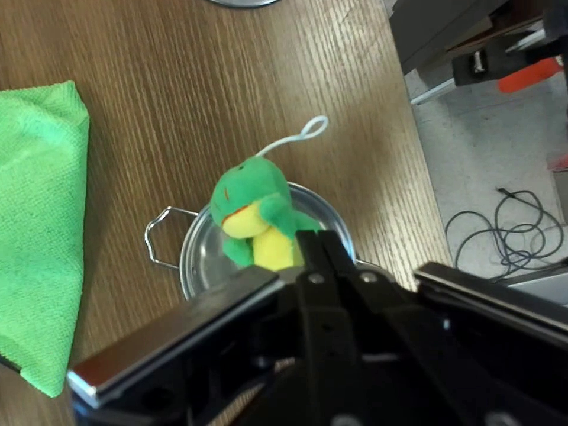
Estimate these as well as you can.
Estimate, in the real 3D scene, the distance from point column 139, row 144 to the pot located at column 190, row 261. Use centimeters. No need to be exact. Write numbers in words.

eight centimetres

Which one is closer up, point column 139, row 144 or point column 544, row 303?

point column 544, row 303

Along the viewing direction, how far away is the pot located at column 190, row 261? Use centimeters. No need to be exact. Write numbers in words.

twenty-five centimetres

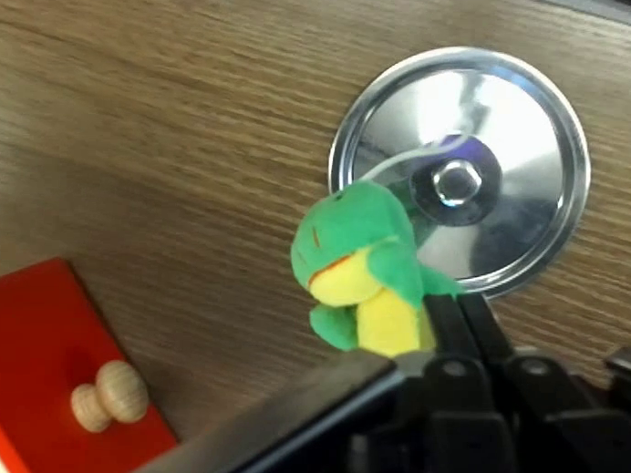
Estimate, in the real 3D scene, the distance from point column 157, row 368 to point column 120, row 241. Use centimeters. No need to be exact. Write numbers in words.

six centimetres

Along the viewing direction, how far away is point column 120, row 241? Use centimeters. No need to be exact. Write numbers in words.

thirty-two centimetres

